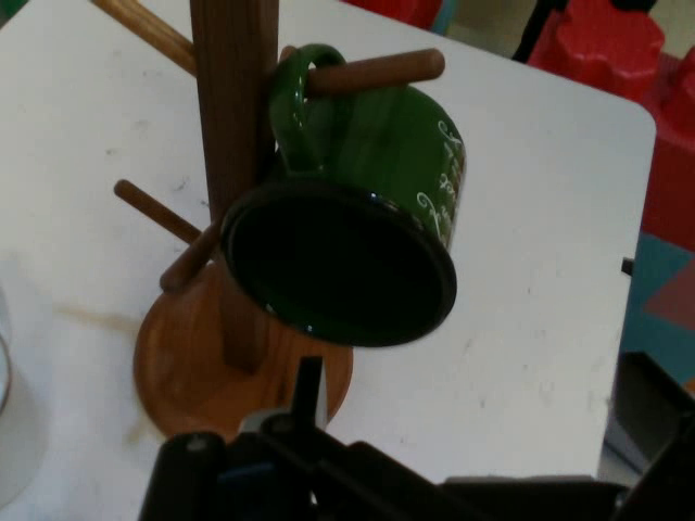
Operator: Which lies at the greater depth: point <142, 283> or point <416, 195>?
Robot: point <142, 283>
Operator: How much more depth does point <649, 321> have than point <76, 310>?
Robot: 54.2 cm
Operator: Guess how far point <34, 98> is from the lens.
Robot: 57.2 cm
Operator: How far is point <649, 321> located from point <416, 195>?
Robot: 90.6 cm
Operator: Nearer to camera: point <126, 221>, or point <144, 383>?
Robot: point <144, 383>
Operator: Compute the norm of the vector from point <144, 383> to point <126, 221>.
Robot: 14.0 cm
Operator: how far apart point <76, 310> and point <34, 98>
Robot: 21.7 cm
